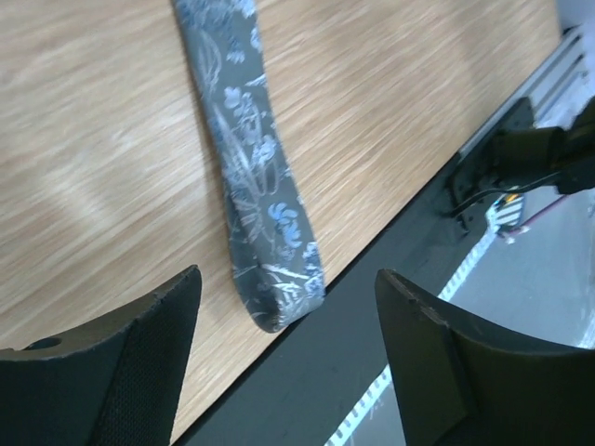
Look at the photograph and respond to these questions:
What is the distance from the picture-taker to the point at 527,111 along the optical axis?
453 mm

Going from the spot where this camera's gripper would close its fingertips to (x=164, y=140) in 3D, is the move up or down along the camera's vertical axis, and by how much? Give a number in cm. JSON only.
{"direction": "up", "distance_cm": 6.7}

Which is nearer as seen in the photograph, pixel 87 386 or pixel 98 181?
pixel 87 386

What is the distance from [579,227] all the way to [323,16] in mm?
595

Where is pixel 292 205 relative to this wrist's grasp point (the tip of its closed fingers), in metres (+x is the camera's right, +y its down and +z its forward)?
(0.000, -0.030, 0.074)

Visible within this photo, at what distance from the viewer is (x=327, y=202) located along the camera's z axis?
287mm

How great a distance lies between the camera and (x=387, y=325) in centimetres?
13.0

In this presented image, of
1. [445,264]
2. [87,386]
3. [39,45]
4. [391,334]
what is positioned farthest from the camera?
[445,264]

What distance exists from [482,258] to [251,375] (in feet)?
1.016

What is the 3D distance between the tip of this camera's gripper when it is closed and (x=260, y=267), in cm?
6.5

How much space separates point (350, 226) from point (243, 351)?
12.9 cm

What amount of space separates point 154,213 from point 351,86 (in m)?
0.181

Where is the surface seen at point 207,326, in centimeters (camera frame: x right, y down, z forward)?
(-5.9, 6.6, 23.6)

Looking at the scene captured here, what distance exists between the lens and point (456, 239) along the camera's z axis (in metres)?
0.391

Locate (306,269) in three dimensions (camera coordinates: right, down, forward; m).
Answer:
(0.005, 0.027, 0.219)

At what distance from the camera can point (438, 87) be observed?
0.357 meters

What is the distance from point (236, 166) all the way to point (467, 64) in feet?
0.999

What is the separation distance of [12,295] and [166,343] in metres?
0.120

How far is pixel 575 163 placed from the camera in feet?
1.083

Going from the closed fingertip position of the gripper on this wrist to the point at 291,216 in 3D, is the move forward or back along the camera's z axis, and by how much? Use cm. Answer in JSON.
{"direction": "forward", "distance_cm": 7.1}

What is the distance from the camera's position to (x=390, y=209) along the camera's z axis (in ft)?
1.089

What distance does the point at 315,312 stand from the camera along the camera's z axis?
0.288 meters

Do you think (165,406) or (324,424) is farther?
(324,424)

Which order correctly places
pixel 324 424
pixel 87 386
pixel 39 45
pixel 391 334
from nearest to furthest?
1. pixel 87 386
2. pixel 391 334
3. pixel 39 45
4. pixel 324 424

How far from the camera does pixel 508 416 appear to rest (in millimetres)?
63

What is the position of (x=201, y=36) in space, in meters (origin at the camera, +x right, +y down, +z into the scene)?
(-0.056, -0.108, 0.208)

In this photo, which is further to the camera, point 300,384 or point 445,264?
point 445,264
